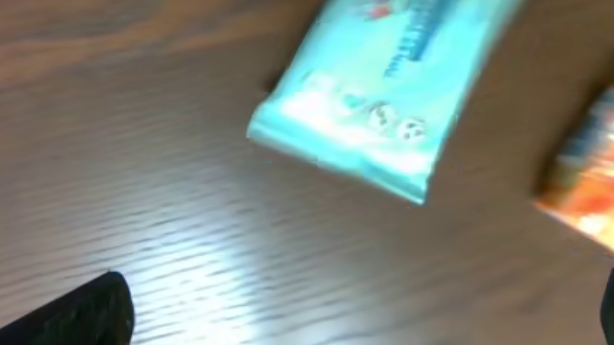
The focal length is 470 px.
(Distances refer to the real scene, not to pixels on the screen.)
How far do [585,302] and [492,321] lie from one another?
5.8cm

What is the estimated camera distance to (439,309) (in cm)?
25.3

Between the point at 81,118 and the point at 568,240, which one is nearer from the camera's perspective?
the point at 81,118

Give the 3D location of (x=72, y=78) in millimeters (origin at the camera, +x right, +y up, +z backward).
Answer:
(-101, 41, -213)

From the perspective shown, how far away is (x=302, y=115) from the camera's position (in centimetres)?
20.1

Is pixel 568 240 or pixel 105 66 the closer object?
pixel 105 66

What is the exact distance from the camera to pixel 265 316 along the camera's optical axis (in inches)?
9.80

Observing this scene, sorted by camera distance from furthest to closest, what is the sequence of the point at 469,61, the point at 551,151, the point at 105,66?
1. the point at 551,151
2. the point at 105,66
3. the point at 469,61

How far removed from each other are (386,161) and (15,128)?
0.536 feet

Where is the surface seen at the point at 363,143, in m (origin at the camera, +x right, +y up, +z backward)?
(0.025, 0.013, -0.202)

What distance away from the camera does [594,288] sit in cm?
25.5

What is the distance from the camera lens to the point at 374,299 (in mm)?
250

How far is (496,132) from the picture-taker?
0.228 metres

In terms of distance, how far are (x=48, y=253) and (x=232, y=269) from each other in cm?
8.4

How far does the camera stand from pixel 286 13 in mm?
209

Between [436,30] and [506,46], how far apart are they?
0.180ft

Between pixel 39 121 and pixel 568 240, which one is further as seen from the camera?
pixel 568 240

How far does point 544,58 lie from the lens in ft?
0.717

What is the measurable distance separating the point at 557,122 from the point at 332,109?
12.3 centimetres

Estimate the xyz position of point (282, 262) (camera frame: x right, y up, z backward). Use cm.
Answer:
(-1.1, -4.5, -24.1)

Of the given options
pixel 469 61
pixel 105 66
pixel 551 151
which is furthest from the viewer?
pixel 551 151

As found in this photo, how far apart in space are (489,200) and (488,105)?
50 mm

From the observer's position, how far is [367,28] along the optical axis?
0.614ft
